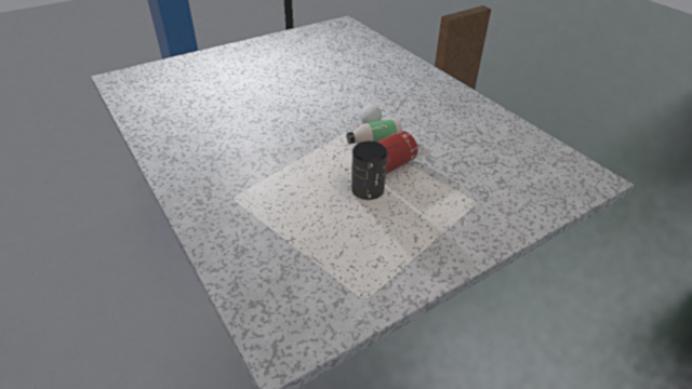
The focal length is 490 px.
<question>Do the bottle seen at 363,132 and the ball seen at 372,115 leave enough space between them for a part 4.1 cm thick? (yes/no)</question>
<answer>No.</answer>
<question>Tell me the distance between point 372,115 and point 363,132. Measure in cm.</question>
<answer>8.7 cm.</answer>
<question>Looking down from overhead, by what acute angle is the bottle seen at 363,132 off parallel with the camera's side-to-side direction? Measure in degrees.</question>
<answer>19 degrees.</answer>
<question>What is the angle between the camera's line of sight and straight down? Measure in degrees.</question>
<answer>49 degrees.</answer>
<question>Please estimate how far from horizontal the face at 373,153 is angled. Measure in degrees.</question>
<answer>1 degree.</answer>
